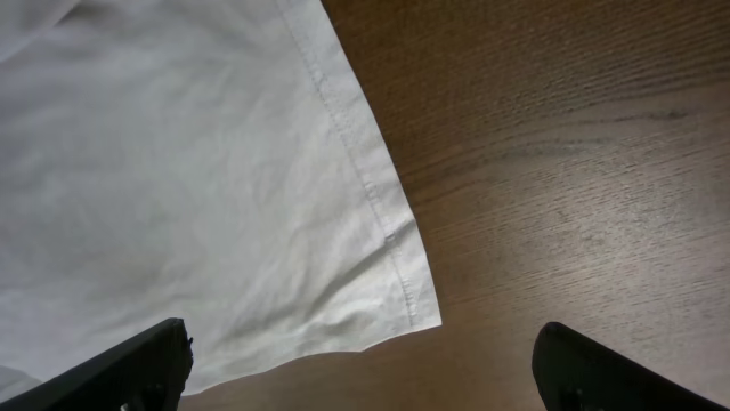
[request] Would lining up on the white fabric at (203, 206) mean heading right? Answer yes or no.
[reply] no
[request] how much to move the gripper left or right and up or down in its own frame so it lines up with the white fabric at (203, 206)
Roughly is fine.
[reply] It's 0.10 metres left and 0.02 metres down.
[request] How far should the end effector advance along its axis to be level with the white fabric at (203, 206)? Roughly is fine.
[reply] Estimated 0.13 metres.
